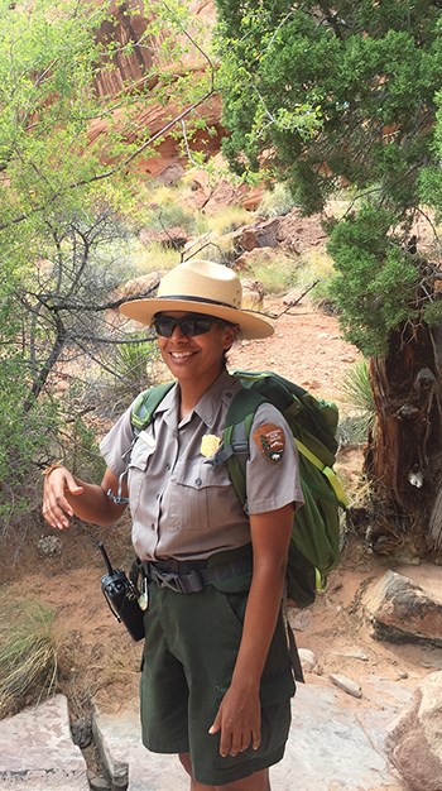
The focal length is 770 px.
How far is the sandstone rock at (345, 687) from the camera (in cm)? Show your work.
Edge pixels: (329, 674), (362, 697)
Actual span ≈ 22.7 cm
Span in pixels = sqrt((362 - 329)^2 + (697 - 674)^2) = 40 px
Distance = focal length * actual span / span in pixels = 770 * 22.7 / 40 = 437.0 cm
